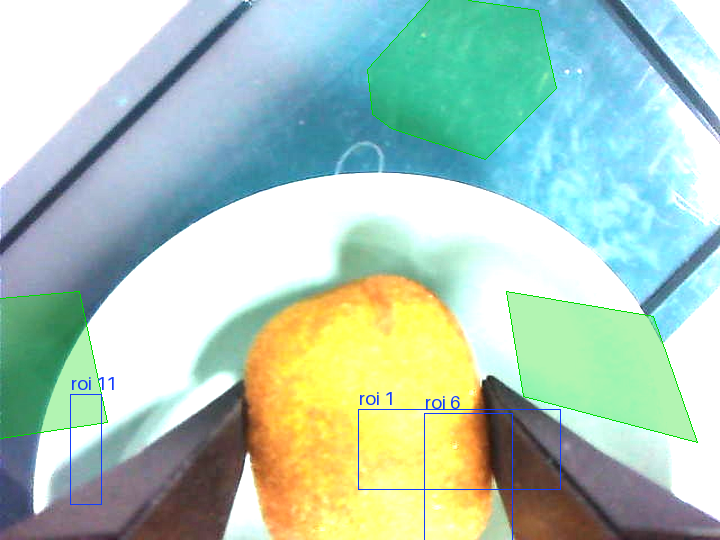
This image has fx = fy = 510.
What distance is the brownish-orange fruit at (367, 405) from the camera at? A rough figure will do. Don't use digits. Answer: one hundred four millimetres
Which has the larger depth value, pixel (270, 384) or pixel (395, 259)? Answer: pixel (395, 259)
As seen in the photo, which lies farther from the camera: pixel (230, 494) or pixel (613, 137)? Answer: pixel (613, 137)
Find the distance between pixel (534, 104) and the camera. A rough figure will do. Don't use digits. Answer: one hundred fifty-three millimetres
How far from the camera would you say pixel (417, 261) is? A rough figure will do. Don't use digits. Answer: one hundred twenty-nine millimetres
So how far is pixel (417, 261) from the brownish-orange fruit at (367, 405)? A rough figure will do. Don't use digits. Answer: forty-one millimetres
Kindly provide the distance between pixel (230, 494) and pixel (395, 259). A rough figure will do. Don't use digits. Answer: sixty-six millimetres
